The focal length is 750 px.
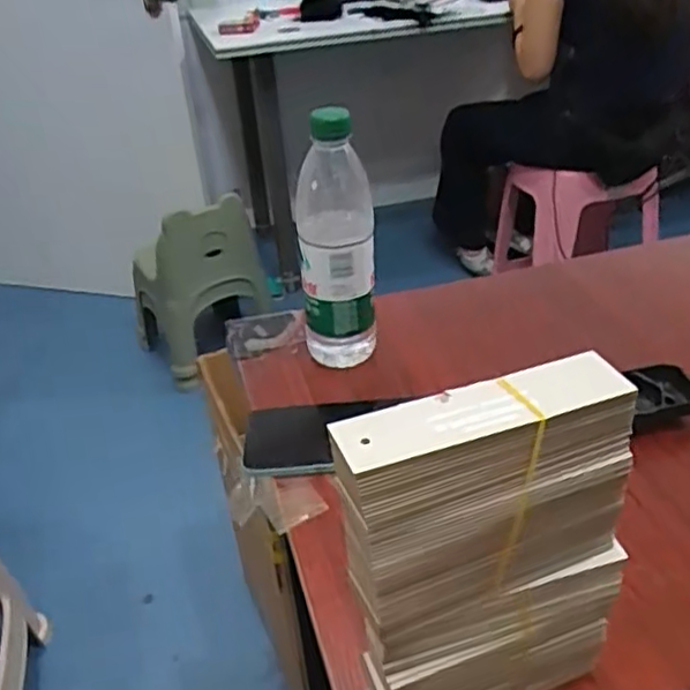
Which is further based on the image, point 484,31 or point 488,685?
point 484,31

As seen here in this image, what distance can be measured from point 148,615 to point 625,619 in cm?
111.2

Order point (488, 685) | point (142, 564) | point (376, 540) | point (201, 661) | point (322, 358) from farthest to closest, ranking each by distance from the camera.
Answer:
point (142, 564) > point (201, 661) > point (322, 358) > point (488, 685) > point (376, 540)

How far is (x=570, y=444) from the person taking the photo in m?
0.315

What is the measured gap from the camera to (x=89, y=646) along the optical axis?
51.91 inches

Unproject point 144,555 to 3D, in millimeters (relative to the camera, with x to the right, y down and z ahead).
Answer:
(-392, 413, 1467)

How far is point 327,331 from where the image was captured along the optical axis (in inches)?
26.09

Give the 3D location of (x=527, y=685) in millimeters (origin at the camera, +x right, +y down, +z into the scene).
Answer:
(98, 183, 399)

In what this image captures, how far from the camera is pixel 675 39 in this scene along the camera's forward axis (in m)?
1.513

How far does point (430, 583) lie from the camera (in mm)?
324

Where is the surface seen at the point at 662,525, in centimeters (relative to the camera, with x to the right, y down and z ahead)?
(22.3, 12.7, 52.2)

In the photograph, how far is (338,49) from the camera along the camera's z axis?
1.788 meters

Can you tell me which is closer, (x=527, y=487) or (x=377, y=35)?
(x=527, y=487)

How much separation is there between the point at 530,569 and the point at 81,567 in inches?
51.97

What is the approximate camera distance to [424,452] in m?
0.286

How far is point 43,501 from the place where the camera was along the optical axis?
1634 mm

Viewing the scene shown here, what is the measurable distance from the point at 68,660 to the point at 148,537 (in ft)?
0.887

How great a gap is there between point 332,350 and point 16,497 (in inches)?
48.64

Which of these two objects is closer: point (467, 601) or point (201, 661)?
point (467, 601)

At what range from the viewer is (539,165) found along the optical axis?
1855 mm

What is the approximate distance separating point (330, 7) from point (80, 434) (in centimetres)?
135.6

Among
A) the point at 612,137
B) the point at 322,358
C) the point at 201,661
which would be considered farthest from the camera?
the point at 612,137

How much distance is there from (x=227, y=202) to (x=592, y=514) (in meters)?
1.451
